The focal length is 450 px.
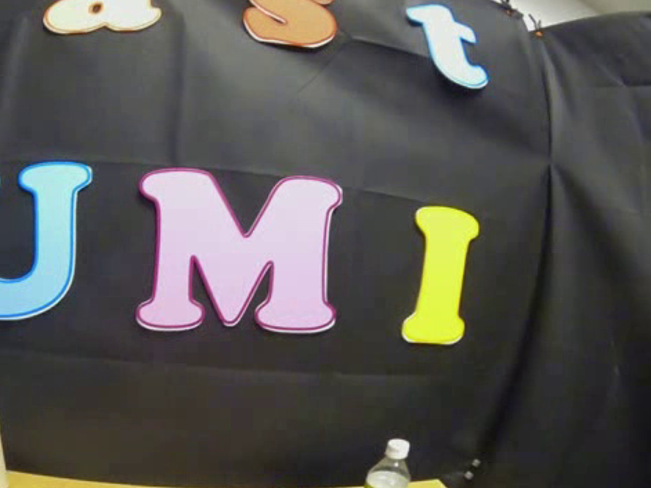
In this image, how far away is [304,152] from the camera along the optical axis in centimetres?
88.1

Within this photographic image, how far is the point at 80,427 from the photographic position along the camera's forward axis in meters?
0.68

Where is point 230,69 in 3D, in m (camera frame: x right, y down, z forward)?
(-0.157, -0.409, 0.850)

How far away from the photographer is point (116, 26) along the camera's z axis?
0.78 meters

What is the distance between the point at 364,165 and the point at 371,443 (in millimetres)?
654

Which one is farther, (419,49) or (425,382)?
(419,49)

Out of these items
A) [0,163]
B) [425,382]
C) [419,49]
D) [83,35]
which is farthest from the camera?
[419,49]

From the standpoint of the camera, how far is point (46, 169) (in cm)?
70.0

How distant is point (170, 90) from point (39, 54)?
29.1 cm

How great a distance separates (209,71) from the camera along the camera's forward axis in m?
0.83

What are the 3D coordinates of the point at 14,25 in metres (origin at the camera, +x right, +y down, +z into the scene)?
(-0.576, -0.591, 0.705)

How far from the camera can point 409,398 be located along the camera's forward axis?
92.7cm

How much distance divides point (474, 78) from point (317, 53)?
0.43 metres

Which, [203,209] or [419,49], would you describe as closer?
[203,209]

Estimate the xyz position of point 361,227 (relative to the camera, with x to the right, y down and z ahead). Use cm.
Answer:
(7.3, -3.9, 90.7)

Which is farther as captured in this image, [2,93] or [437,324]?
[437,324]

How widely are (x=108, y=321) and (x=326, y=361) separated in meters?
0.42

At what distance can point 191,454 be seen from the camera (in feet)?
2.45

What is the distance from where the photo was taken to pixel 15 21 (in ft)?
2.32

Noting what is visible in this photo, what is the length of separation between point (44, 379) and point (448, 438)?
0.91 m

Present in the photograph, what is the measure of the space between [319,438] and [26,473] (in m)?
0.59

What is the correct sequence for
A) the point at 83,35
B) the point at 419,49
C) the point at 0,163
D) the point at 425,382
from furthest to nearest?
the point at 419,49 → the point at 425,382 → the point at 83,35 → the point at 0,163

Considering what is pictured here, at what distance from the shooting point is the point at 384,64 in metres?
0.98
